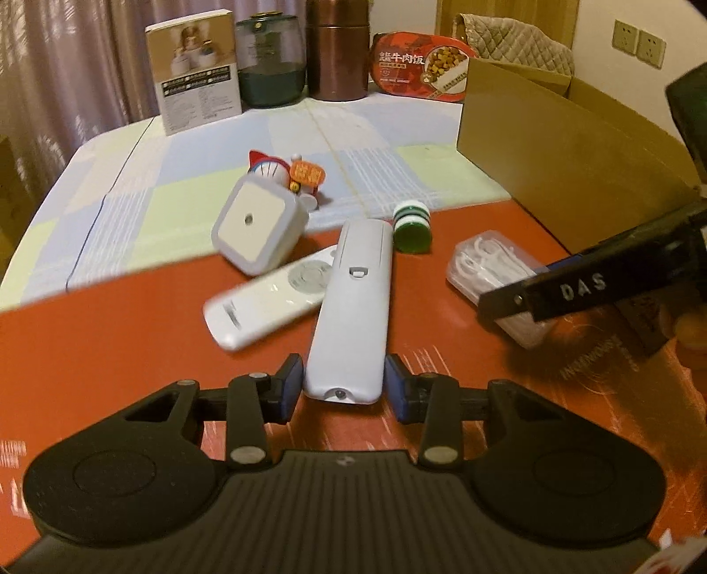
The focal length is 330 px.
[INFO] the green-lidded jar at (411, 216) measured length: 4.3 cm
[INFO] farther from camera (the brown canister vs the cardboard box at (590, 168)): the brown canister
[INFO] the green-lidded jar at (411, 216) - width: 2.8 cm
